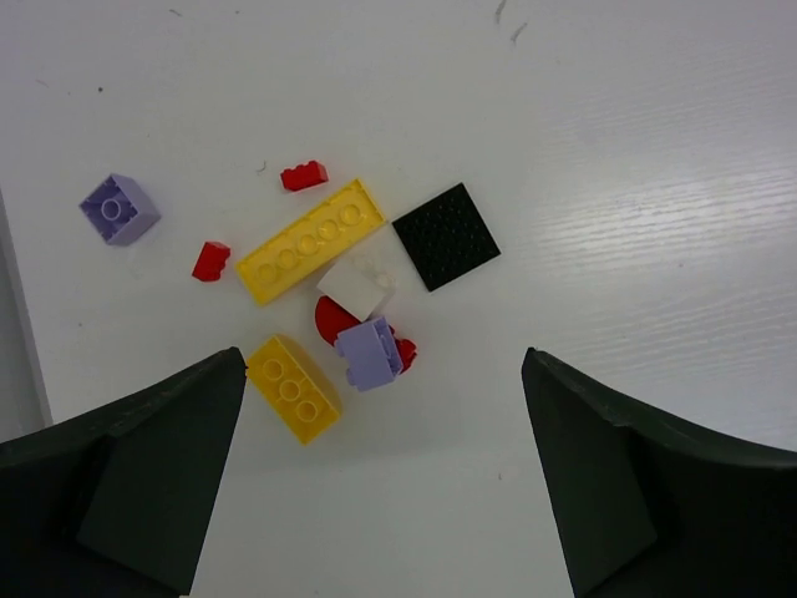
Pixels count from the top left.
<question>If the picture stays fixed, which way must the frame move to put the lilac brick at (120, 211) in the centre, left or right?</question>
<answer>Left.</answer>
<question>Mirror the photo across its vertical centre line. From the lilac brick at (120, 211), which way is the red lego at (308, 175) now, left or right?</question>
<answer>Left.</answer>
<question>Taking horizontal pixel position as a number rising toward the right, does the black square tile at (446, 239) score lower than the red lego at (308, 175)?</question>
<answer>No.</answer>
